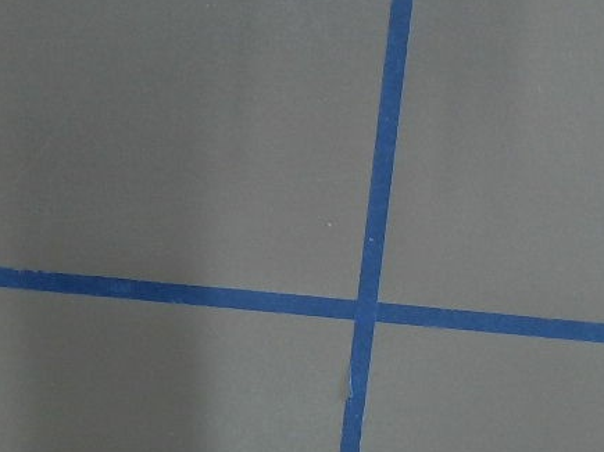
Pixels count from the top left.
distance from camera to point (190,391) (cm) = 33.4
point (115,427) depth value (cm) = 33.5
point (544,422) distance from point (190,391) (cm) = 18.9
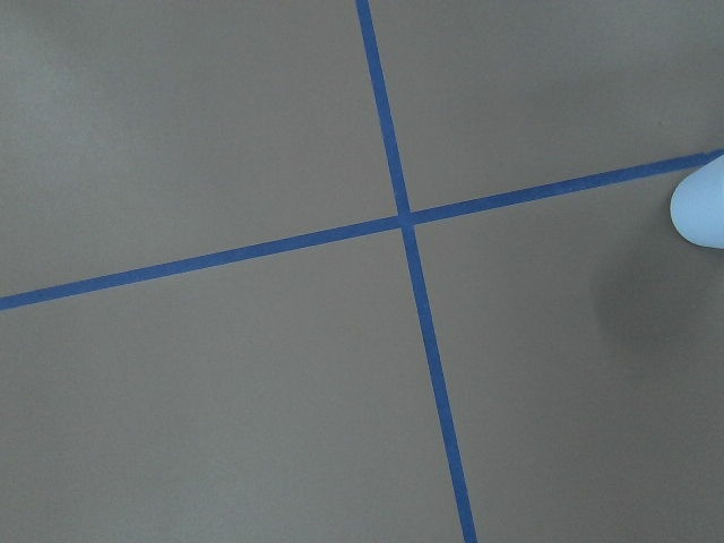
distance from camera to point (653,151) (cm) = 40.4
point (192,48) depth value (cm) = 42.2
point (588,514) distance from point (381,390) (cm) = 18.4
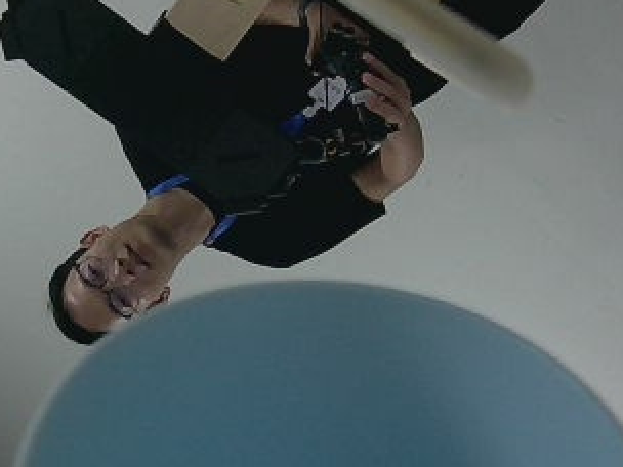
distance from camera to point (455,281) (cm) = 273.2
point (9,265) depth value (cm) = 262.7
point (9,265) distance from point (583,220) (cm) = 160.6
